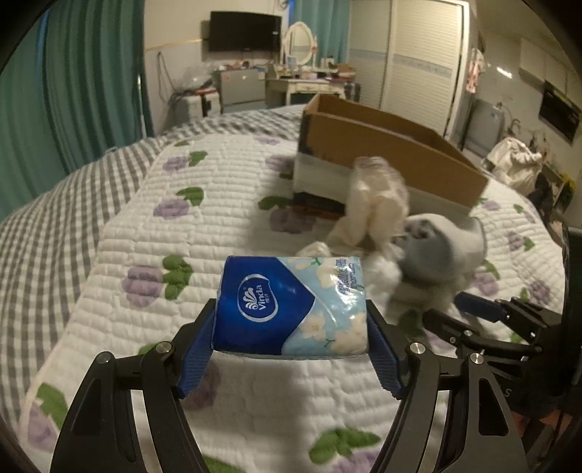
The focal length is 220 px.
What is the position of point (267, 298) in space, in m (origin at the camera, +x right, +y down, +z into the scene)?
(-0.010, 0.025, 0.101)

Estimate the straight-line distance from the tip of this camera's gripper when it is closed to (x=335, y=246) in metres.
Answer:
0.077

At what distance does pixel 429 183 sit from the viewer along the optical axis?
0.613 feet

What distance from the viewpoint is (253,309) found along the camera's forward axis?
0.098 meters

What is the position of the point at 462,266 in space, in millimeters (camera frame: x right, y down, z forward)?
(151, 19, 151)

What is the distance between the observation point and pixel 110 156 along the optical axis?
317 millimetres

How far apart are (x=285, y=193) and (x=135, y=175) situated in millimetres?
236

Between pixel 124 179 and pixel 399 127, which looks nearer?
pixel 124 179

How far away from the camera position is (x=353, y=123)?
0.166 metres

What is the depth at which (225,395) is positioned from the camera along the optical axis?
0.423ft

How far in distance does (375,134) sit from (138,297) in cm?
25.3

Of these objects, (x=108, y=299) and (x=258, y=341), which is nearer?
(x=258, y=341)

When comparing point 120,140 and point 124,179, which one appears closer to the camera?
point 124,179

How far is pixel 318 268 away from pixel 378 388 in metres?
0.110

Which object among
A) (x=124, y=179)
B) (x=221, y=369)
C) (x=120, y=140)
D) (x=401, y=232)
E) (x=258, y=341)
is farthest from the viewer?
(x=120, y=140)

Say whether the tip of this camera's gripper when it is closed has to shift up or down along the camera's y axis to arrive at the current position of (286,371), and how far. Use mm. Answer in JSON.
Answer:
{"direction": "down", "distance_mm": 57}

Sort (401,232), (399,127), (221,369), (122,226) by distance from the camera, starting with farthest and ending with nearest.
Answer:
(399,127) → (122,226) → (401,232) → (221,369)

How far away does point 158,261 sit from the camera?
0.616 feet

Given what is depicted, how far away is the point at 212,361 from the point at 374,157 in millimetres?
205

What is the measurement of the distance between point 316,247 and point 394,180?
0.271 feet

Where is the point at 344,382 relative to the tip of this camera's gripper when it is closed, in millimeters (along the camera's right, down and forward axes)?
(40, 65, 7)

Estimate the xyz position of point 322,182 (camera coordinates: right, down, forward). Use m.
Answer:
(0.033, -0.060, 0.211)

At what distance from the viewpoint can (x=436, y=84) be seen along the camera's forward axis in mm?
1399

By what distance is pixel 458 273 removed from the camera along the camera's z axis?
0.155 metres

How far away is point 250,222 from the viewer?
0.232 m

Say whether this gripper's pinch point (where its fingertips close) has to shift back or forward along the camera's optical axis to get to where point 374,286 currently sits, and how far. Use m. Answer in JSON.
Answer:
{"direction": "forward", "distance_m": 0.025}

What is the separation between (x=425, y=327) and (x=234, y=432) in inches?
6.49
